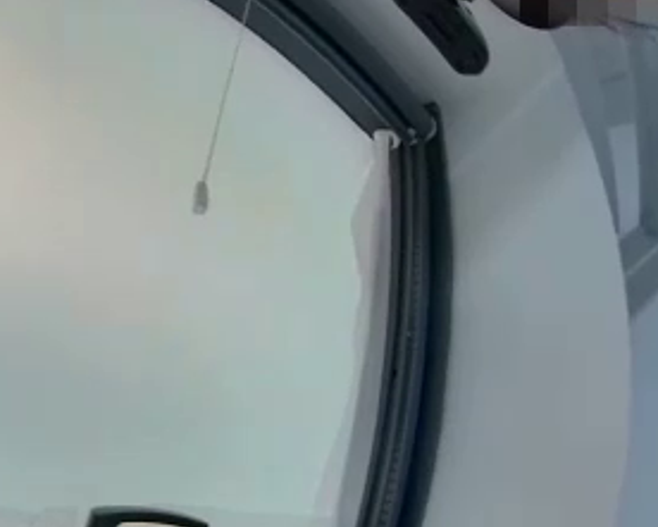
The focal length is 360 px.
- Measure how far pixel (430, 342) and pixel (113, 275) are from each other. Answer in cm.
- 46.8 cm
- Work out which of pixel (418, 454) and pixel (32, 184) is closer to the camera.
- Pixel (32, 184)
- I want the one farther from the camera, pixel (113, 275) or pixel (420, 258).
- Pixel (420, 258)
- Which object has the greater depth, pixel (234, 289) or pixel (430, 342)?
- Pixel (430, 342)
- Could you work out the distance between pixel (418, 454) and pixel (234, 289), in cm?
- 36.0 cm
- Estimate the real-world distance between pixel (175, 79) and pixel (32, 184). Answer in cm.
- 22.8 cm
- Need depth of pixel (175, 79) from the camera. Answer in cm.
- 40.4 cm
